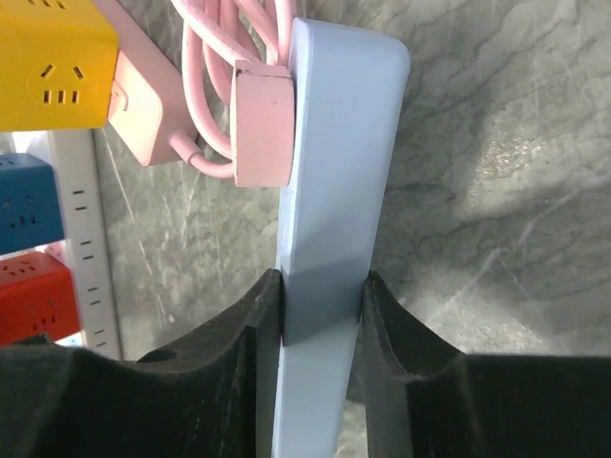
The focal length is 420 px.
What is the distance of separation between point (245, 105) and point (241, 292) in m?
0.15

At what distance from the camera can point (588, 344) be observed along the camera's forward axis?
0.12m

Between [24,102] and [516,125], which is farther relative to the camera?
[24,102]

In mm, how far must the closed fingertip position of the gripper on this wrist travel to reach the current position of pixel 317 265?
22

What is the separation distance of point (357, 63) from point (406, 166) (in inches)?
2.25

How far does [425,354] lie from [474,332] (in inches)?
3.35

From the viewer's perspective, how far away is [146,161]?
226 millimetres

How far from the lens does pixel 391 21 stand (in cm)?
14.3

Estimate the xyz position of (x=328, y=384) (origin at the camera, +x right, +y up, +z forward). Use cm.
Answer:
(0.9, -5.6, 15.0)

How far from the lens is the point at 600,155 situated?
0.359 ft

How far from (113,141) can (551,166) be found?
290 mm

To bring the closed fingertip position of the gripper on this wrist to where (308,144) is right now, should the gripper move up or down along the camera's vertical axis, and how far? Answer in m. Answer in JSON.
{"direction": "up", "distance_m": 0.041}

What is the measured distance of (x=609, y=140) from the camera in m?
0.11

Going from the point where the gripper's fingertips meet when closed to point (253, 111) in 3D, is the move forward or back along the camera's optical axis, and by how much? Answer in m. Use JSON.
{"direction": "back", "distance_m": 0.038}

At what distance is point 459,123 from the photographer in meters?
0.14

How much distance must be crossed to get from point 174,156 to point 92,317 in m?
0.21

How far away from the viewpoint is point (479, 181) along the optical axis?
0.442 feet

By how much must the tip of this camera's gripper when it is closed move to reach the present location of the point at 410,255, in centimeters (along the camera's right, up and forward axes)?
(3.4, 0.8, 1.1)

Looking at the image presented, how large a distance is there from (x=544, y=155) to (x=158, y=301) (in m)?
0.28

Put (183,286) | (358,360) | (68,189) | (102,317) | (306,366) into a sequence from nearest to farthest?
(306,366)
(358,360)
(183,286)
(68,189)
(102,317)

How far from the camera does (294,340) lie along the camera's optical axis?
0.14m

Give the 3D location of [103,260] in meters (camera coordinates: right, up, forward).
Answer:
(-0.168, -0.027, 0.360)

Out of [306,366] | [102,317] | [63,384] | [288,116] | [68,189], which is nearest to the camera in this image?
[63,384]

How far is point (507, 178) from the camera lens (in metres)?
0.13

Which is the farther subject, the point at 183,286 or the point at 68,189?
the point at 68,189

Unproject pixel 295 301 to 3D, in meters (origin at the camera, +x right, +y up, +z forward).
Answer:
(-0.003, -0.023, 0.133)
